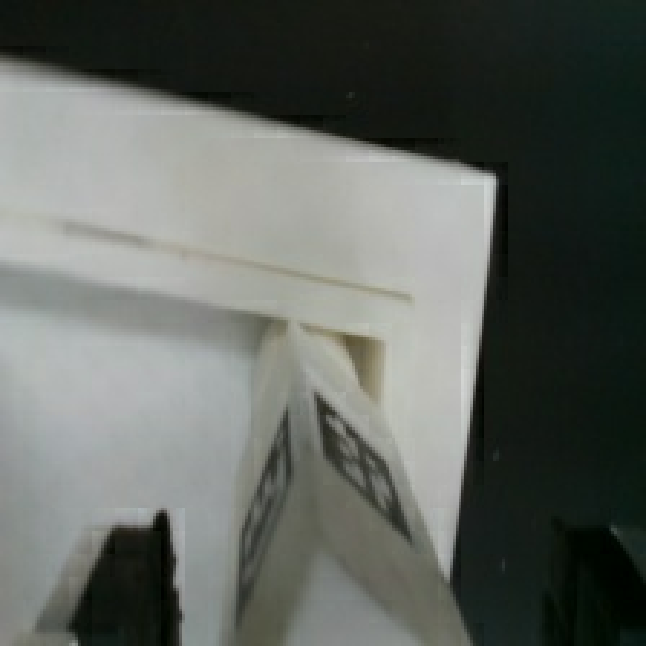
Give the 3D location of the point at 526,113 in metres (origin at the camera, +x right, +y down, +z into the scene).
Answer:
(0.065, -0.038, 0.150)

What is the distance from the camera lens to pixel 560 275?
159mm

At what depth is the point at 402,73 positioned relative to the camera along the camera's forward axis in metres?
0.14

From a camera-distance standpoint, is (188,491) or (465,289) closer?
(465,289)

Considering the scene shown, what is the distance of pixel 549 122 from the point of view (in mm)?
151

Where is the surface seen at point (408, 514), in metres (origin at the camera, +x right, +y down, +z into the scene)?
(0.016, 0.022, 0.092)

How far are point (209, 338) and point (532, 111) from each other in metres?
0.11

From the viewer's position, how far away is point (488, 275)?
0.512ft

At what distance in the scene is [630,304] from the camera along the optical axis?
0.16m

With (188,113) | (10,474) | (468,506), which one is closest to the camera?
(188,113)

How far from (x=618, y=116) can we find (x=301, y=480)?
0.14 metres

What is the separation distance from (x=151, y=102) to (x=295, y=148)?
0.115 feet

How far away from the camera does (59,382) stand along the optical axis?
14.3 cm

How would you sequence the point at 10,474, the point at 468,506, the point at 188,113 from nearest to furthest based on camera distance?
the point at 188,113, the point at 10,474, the point at 468,506

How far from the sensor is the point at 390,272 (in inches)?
4.88

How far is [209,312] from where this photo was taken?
14.6 centimetres

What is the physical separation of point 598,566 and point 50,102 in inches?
4.91

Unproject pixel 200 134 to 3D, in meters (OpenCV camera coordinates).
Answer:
(-0.031, -0.026, 0.113)

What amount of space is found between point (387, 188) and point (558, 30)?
7.2cm

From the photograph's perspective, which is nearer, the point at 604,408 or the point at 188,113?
the point at 188,113

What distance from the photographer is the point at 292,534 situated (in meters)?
0.07

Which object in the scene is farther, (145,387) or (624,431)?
(624,431)

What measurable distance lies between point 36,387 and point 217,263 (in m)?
0.07
